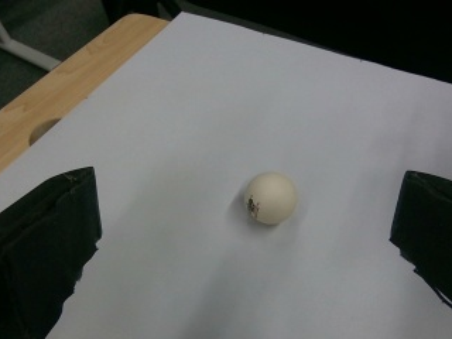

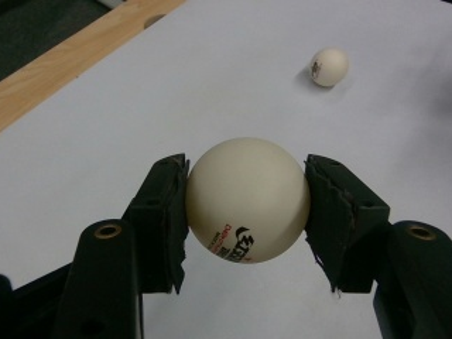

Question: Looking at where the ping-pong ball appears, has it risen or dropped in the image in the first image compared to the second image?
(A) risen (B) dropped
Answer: B

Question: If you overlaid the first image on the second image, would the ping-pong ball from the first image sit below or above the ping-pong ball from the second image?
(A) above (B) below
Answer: B

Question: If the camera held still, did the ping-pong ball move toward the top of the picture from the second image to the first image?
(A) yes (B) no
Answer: B

